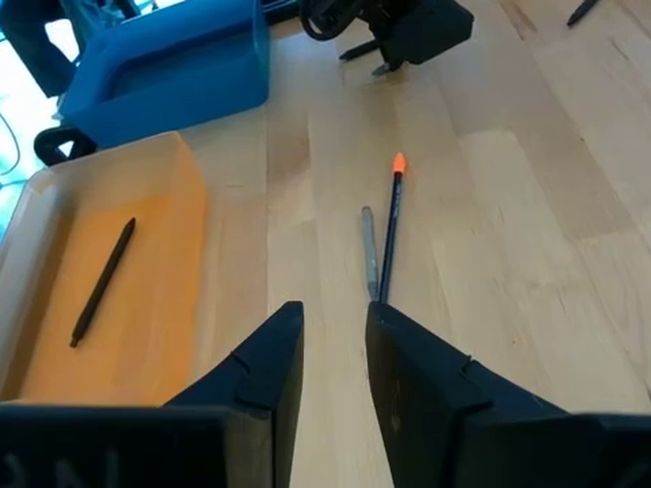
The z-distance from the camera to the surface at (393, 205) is 38.8 centimetres.
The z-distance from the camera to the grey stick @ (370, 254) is 36.8 centimetres.
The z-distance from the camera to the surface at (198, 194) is 43.9 centimetres.
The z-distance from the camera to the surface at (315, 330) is 34.6 centimetres.
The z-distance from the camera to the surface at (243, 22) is 61.8 centimetres.
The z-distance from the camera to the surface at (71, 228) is 48.4 centimetres.
